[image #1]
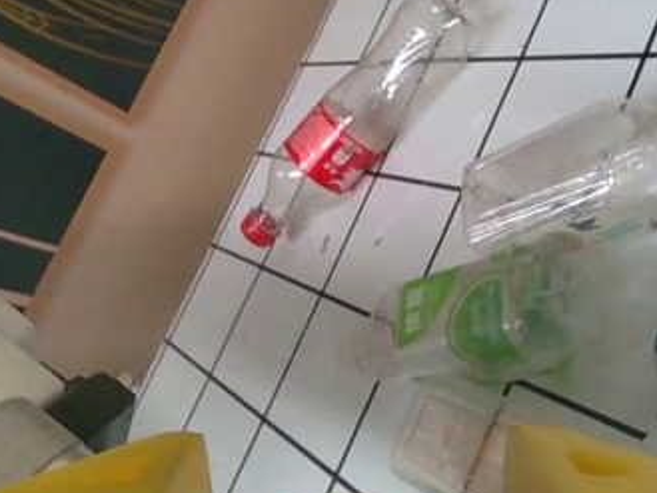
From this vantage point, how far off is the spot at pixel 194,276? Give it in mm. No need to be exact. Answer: 841 millimeters.
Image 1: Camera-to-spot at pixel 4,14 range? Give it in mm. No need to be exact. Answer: 709 millimeters.
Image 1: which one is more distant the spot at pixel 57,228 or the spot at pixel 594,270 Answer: The spot at pixel 57,228.
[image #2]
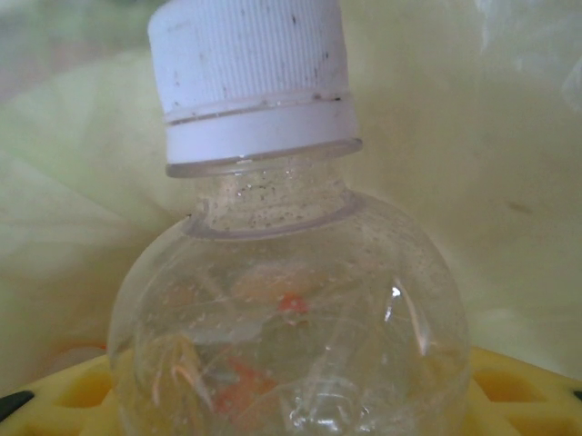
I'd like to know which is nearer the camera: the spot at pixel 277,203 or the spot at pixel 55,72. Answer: The spot at pixel 277,203.
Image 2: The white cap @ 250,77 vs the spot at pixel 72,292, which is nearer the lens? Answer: The white cap @ 250,77.
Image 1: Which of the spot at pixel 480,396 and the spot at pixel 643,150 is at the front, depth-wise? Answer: The spot at pixel 643,150.
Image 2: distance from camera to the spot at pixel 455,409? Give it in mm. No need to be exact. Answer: 66 millimeters.
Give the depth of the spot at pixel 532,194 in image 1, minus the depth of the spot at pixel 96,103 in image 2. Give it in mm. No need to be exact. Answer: 247 millimeters.
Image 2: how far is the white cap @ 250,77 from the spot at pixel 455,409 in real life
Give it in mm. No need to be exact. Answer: 70 millimeters.
